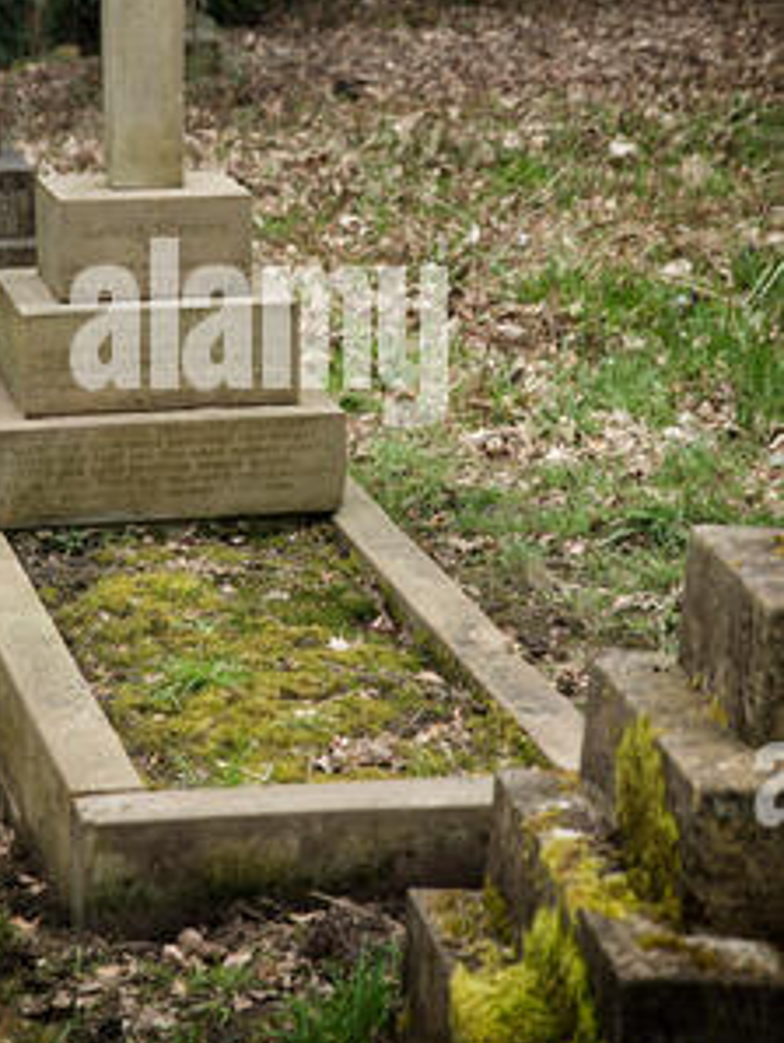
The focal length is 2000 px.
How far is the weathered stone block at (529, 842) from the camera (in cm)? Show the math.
Endpoints: (522, 767), (522, 929)
Actual size ≈ 28.7 cm
Size in the image = 929 - 767 = 162 px
Distance from the camera = focal length * actual size / size in the image = 2000 * 28.7 / 162 = 354.3 cm
